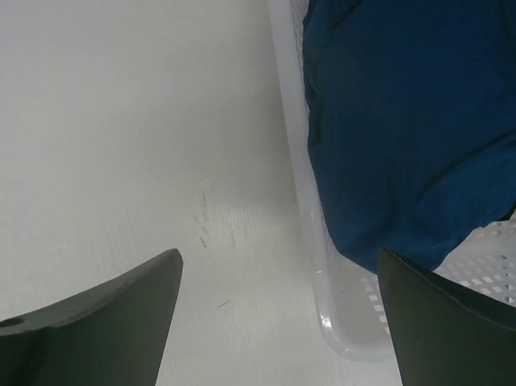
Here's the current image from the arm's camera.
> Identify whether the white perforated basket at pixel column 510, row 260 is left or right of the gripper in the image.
right
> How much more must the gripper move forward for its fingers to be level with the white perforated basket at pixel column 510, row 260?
~106 millimeters
